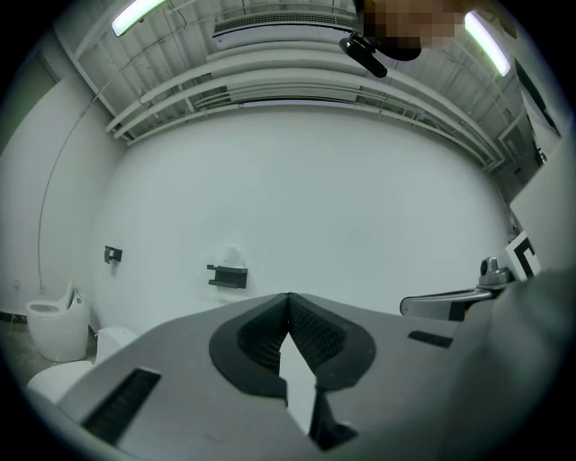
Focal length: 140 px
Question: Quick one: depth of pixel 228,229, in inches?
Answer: Roughly 27.3 inches.

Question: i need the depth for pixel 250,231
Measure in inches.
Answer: Roughly 27.0 inches.

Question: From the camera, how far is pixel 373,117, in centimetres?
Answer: Roughly 101.3 centimetres.

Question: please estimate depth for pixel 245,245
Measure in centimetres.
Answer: Roughly 66.5 centimetres.

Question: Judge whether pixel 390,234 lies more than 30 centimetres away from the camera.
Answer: Yes.

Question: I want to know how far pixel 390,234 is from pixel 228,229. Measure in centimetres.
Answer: Roughly 89.7 centimetres.

